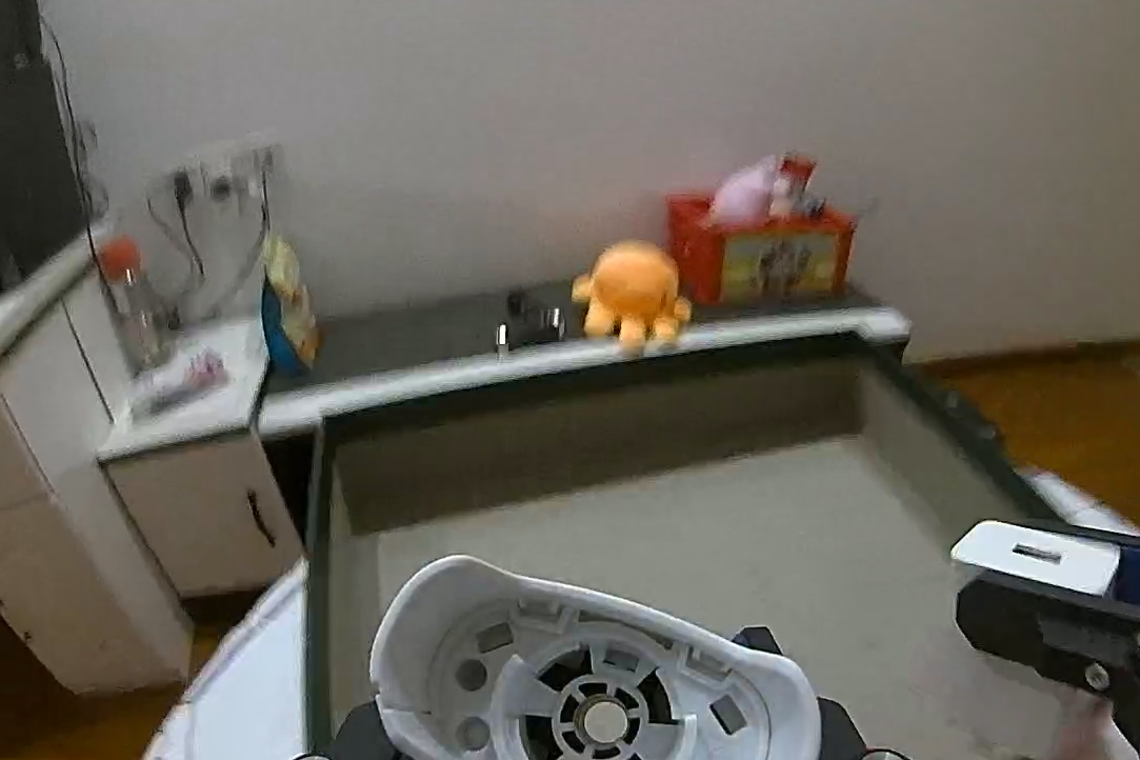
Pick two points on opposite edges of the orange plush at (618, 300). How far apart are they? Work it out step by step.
Real size ≈ 16.5 cm
Endpoints: (586, 312), (678, 279)
Apparent size = √((678 - 586)² + (312 - 279)²) = 98 px
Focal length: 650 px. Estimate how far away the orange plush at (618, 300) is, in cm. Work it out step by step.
Depth = focal length · real size / apparent size = 650 · 16.5 / 98 = 109.4 cm
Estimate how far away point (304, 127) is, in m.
0.965
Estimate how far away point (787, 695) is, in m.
0.077
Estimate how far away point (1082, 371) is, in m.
1.818
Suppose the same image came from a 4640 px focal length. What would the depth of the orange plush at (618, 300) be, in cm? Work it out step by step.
Depth = focal length · real size / apparent size = 4640 · 16.5 / 98 = 781.2 cm
